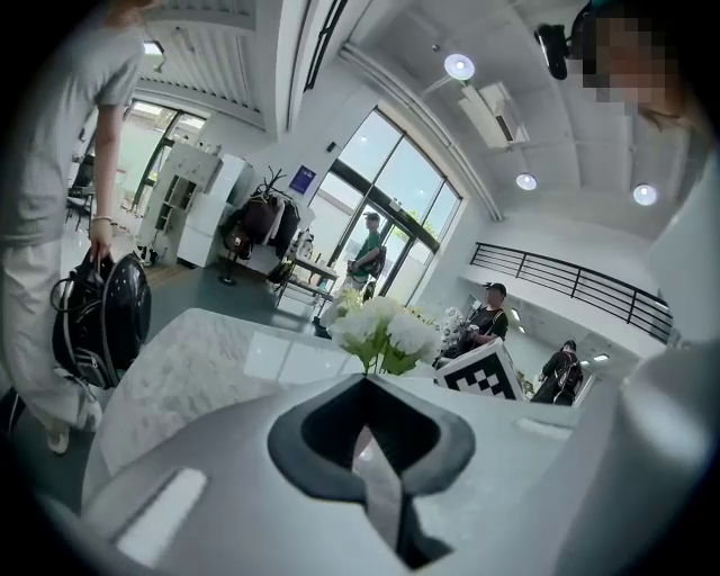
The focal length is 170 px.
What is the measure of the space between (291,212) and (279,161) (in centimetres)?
95.5

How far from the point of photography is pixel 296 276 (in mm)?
2666

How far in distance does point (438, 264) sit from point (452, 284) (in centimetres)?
92.3

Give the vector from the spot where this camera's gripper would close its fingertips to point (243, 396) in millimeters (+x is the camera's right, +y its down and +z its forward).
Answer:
(-222, 139, 128)

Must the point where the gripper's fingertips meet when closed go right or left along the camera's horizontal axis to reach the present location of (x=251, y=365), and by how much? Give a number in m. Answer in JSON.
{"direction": "left", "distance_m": 0.252}

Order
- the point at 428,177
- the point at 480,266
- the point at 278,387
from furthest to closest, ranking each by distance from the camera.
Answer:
the point at 480,266 → the point at 428,177 → the point at 278,387

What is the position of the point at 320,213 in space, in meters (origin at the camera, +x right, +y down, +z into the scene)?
(-0.838, -1.494, 3.103)

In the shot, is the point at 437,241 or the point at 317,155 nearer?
the point at 317,155

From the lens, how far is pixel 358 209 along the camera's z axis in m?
3.317

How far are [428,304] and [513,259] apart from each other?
265.7 cm

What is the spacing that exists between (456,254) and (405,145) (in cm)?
314.2

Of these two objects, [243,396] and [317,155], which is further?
[317,155]

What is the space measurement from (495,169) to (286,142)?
210.32 inches

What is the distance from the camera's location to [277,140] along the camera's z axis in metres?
2.085

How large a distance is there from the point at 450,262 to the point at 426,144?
10.170ft

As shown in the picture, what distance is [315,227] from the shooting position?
315.2 centimetres

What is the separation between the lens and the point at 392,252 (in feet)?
13.144

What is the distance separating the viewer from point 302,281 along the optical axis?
2.583m

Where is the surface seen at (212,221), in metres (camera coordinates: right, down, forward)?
(-2.055, -0.936, 1.776)

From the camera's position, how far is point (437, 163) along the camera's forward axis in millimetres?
3554

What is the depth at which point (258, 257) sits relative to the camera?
8.327 feet

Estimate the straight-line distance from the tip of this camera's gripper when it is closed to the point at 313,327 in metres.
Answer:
2.355

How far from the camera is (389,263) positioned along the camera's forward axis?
160.98 inches

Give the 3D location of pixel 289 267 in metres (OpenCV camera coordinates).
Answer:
(-1.185, -0.363, 2.612)

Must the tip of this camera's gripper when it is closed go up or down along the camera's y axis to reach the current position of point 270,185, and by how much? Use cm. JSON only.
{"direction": "up", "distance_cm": 145.0}

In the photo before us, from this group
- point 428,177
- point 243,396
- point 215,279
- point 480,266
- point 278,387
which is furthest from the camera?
point 480,266
